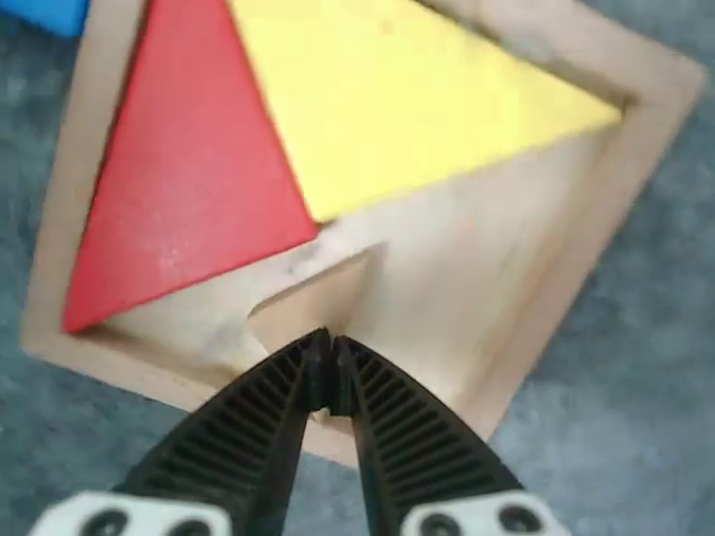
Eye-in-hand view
Input: In this picture, how far from the camera is the spot at pixel 286,176?
[a] 19.5 centimetres
[b] 11.0 centimetres
[c] 6.2 centimetres
Output: b
Input: How far does the camera sit from the spot at pixel 272,294?
[a] 5.6 centimetres
[b] 19.5 centimetres
[c] 8.5 centimetres
[d] 12.9 centimetres
Output: d
Input: what is distance between the spot at pixel 366,265 and the spot at pixel 151,326
[a] 3.7 centimetres
[b] 2.3 centimetres
[c] 6.0 centimetres
Output: c
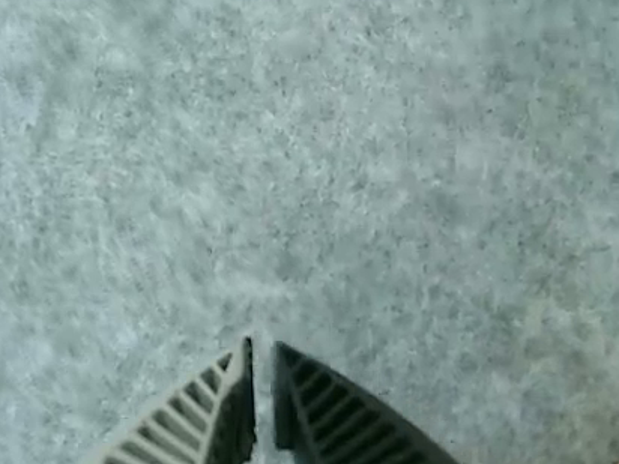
Input: In this picture, how far from the camera is the spot at pixel 454,292?
[a] 17.8 centimetres
[b] 36.5 centimetres
[c] 25.5 centimetres
[d] 52.2 centimetres
Output: a
Input: How far does the camera sit from the spot at pixel 281,335?
[a] 30.8 centimetres
[b] 9.6 centimetres
[c] 17.2 centimetres
[d] 55.3 centimetres
Output: c
Input: what is distance between the spot at pixel 281,335 and the spot at pixel 60,256
[a] 10.1 centimetres
[b] 17.7 centimetres
[c] 5.7 centimetres
[d] 31.2 centimetres
Output: c
